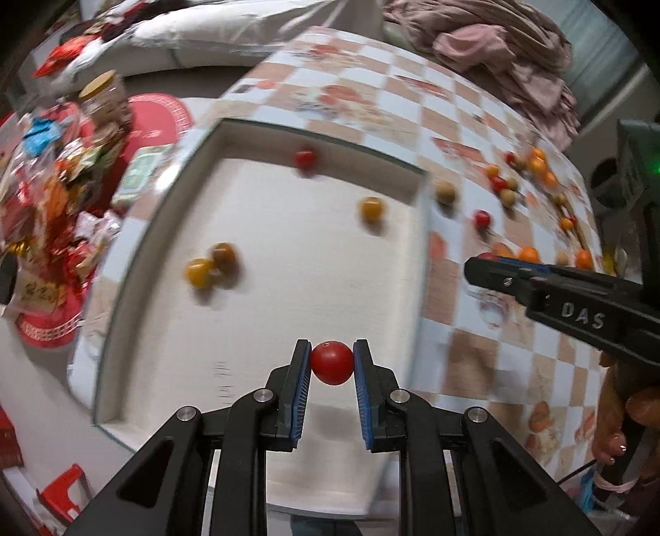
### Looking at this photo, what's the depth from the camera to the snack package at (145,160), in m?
0.346 meters.

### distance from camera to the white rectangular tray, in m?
0.210 meters.

